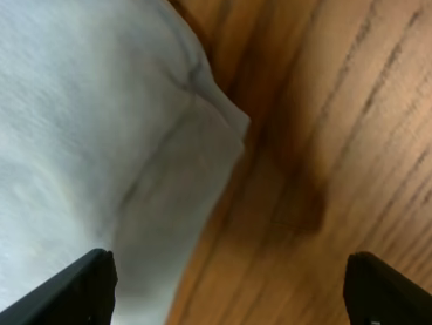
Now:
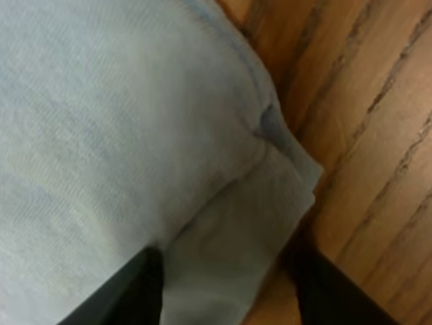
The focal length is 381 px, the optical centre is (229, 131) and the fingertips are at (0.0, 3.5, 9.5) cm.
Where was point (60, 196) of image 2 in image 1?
[20, 164]
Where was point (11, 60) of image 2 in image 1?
out of view
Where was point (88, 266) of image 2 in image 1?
[54, 229]
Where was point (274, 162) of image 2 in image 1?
[200, 111]
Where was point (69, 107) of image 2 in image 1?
[20, 78]
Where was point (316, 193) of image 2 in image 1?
[247, 140]
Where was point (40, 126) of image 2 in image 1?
out of view
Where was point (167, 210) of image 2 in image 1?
[118, 169]
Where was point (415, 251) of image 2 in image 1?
[341, 193]
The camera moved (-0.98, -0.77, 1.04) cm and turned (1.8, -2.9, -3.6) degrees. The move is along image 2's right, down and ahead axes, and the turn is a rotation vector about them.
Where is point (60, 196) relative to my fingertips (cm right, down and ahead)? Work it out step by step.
Same point in image 1: (20, 164)
Lens distortion: small
With the camera's turn undone = (20, 164) rotated by (-1.8, 2.9, 3.6) degrees = (42, 163)
Disparity in y = 163 - 196 = -33 px
Pixels from centre = 163 - 131 = 32 px
Depth = (focal length * move down - pixels from centre * move ahead) / disparity = (381 * (-0.77) - 32 * 1.04) / (-33) = (-293.37 - 33.28) / (-33) = -326.65 / (-33) = 9.9 cm
Right of the camera = (x - centre x) * depth / focal length = (60 - 229) * 9.9 / 381 = -4.4 cm
Down from the camera = (y - centre y) * depth / focal length = (196 - 131) * 9.9 / 381 = 1.7 cm
Offset = (right, down, depth) - fingertips = (-4.4, 1.7, 9.9) - (0.0, 3.5, 9.5) = (-4.4, -1.8, 0.4) cm
Between the fingers? maybe
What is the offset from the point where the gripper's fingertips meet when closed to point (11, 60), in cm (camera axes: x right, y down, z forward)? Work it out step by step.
Same point in image 1: out of view, so can't triangulate
Depth ~ 8.3 cm
Right of the camera = (x - centre x) * depth / focal length = (11 - 229) * 8.3 / 381 = -4.7 cm
Down from the camera = (y - centre y) * depth / focal length = (60 - 131) * 8.3 / 381 = -1.5 cm
Offset = (right, down, depth) - fingertips = (-4.7, -1.5, 8.3) - (0.0, 3.5, 9.5) = (-4.7, -5.0, -1.2) cm
Between the fingers? no
